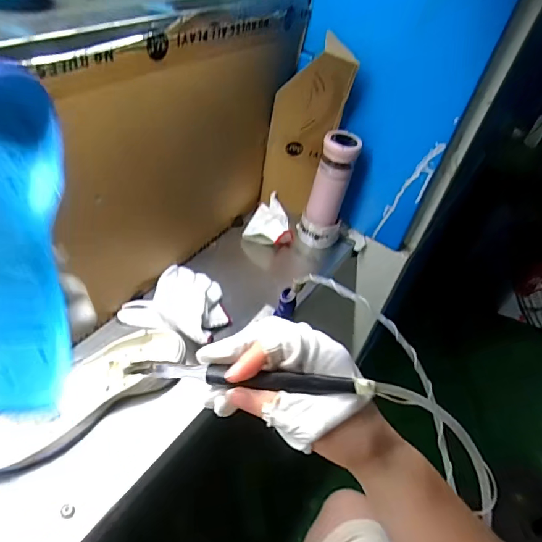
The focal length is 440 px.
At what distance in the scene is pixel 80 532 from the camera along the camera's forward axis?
19.98 inches

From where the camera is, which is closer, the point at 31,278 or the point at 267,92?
the point at 31,278

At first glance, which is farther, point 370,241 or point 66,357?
point 370,241

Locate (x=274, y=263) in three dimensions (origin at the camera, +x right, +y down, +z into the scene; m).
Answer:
(0.007, -0.016, 0.921)

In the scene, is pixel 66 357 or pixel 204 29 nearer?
pixel 66 357

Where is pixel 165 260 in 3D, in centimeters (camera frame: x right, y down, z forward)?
(-18.7, -1.8, 78.7)

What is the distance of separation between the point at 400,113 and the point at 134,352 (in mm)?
624

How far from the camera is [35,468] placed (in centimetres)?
53.7

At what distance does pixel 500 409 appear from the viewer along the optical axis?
5.740 ft

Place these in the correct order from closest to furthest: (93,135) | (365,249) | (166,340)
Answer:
1. (93,135)
2. (166,340)
3. (365,249)

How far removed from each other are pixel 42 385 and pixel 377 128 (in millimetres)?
765

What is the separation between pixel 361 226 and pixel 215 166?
36.7 centimetres

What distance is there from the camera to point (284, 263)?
3.068ft

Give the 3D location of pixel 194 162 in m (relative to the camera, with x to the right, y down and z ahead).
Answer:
(-0.125, -0.177, 0.720)

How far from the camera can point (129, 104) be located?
1.778 ft

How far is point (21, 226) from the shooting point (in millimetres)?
296

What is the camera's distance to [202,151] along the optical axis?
0.724 metres

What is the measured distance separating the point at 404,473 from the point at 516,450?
1.775 meters

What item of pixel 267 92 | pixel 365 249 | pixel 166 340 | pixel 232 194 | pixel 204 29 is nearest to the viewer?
pixel 204 29

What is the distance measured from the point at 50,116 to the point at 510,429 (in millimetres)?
1927

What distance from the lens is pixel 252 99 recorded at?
0.769 m

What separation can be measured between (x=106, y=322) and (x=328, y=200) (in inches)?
18.31

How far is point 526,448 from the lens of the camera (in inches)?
67.35
